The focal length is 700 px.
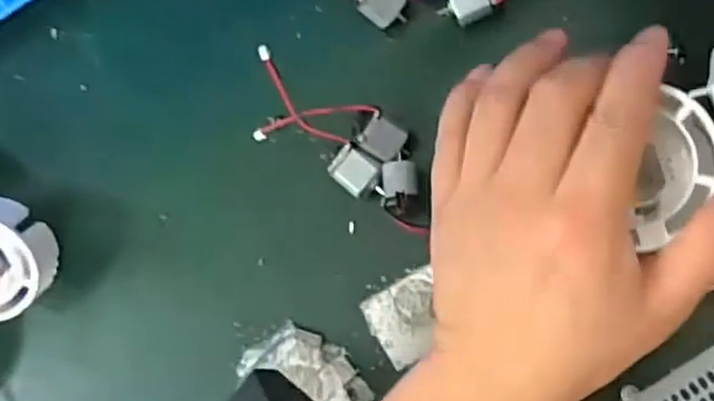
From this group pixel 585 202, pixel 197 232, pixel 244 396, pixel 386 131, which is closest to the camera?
pixel 585 202

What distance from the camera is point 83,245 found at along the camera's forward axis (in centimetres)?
37.5

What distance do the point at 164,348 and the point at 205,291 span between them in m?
0.036

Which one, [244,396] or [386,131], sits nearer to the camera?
[244,396]

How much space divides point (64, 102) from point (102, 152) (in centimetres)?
3.5

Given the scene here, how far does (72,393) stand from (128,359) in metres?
0.034

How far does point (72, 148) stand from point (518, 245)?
25.6 cm

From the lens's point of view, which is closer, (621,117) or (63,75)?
(621,117)

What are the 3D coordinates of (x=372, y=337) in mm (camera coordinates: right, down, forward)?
(9, 65, 327)

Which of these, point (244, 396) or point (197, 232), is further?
point (197, 232)

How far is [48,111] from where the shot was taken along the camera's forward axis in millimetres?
390

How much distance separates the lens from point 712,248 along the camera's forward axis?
194 millimetres

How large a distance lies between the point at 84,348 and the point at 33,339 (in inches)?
1.12

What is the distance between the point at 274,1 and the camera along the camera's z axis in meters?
0.361

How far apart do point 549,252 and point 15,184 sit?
0.291 metres

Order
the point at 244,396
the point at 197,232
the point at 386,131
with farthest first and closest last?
the point at 197,232 > the point at 386,131 > the point at 244,396

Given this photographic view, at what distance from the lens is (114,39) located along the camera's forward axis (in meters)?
0.378

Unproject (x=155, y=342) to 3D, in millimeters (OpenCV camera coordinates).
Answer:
(-98, 72, 363)

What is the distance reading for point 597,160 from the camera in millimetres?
199

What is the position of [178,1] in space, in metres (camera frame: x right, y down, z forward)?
(-0.085, -0.098, 0.374)

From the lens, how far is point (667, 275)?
198 mm

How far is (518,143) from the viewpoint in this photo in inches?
8.60

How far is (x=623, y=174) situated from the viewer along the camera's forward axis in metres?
0.197
